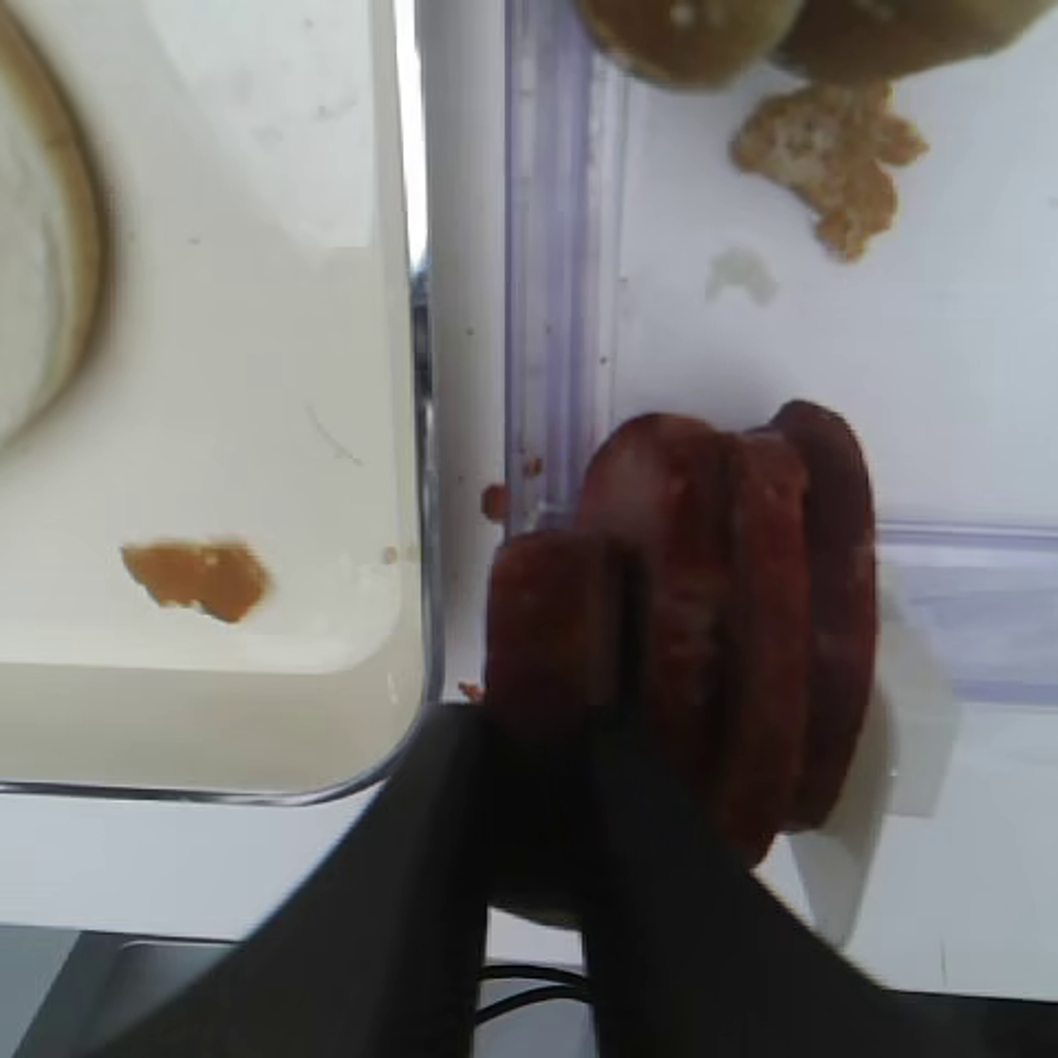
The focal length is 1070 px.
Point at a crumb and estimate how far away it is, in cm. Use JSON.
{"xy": [821, 142], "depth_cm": 15.8}
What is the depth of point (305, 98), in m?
0.159
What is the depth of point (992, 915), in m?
0.215
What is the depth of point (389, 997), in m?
0.067
